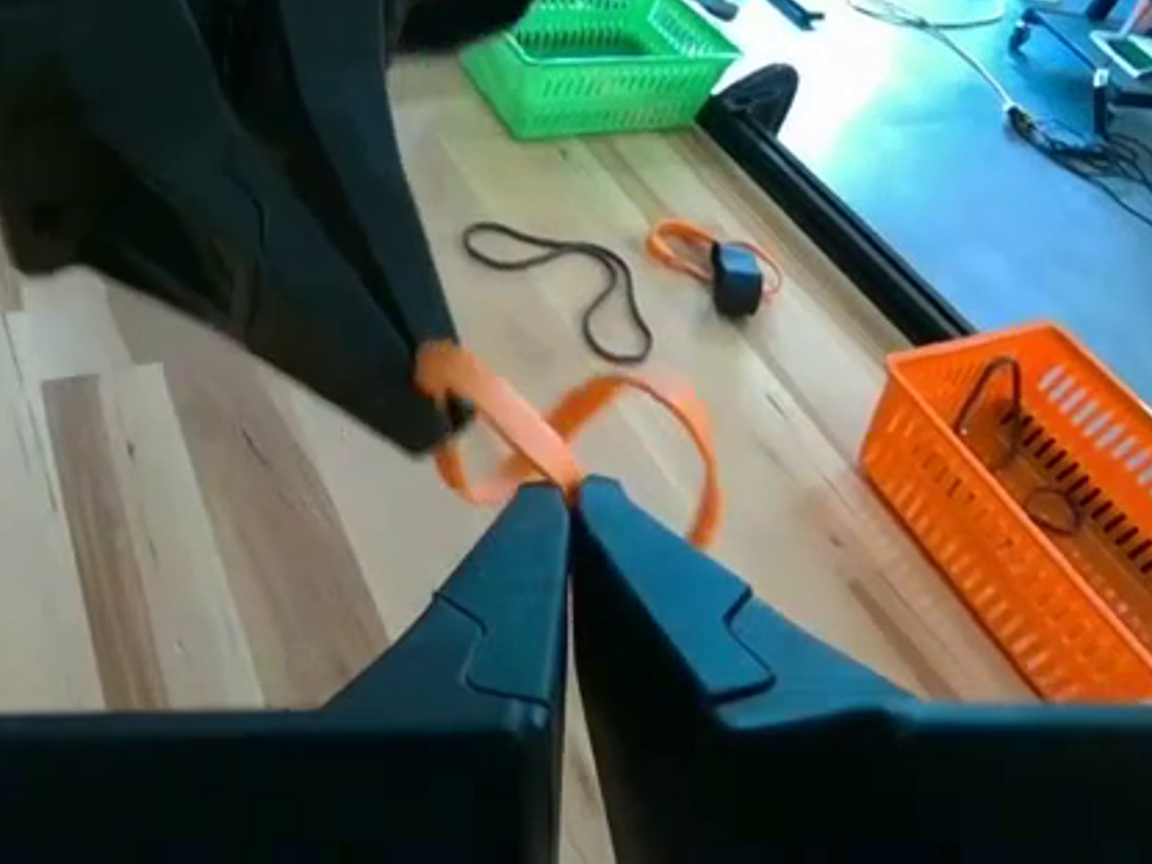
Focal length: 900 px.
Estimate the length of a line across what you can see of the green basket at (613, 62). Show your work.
Actual span ≈ 16.2 cm
Opposite edges: (463, 61), (728, 42)
Apparent span = √((728 − 463)² + (61 − 42)²) = 266 px
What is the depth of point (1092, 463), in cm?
39.5
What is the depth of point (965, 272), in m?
2.122
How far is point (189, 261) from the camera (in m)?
0.142
